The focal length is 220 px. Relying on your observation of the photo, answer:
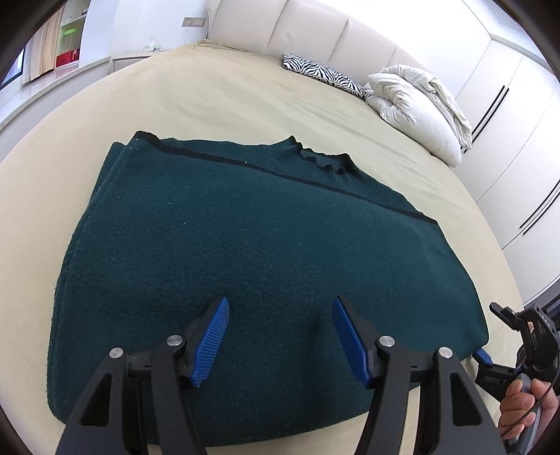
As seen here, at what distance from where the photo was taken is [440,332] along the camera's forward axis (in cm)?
16.8

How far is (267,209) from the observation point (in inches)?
7.01

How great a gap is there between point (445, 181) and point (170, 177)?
37.43 inches

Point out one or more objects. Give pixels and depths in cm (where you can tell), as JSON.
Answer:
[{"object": "zebra-print pillow", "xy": [325, 73], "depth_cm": 103.8}, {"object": "beige sheet", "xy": [244, 94], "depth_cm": 39.3}, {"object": "dark green knitted sweater", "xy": [265, 265], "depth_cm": 14.7}, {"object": "bundled white duvet", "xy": [420, 104], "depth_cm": 73.7}, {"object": "padded cream headboard", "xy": [315, 31]}]

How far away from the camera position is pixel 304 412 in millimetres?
97

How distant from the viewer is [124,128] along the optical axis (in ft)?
0.643

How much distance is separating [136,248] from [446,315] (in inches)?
12.20

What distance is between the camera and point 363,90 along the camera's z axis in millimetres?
1109

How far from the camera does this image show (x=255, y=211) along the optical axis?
17.2 cm

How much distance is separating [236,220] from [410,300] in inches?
7.06

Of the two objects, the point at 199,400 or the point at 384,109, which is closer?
the point at 199,400

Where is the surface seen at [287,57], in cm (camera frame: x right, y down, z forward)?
(5.2, -119.1, 102.5)

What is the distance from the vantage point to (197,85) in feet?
1.155

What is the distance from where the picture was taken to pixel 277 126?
12.87 inches

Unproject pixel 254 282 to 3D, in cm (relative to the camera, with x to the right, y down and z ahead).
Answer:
(-1.6, 2.8, 13.7)

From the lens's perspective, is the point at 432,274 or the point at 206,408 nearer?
the point at 206,408

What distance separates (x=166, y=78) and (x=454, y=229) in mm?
788

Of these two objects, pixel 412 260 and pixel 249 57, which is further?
pixel 249 57
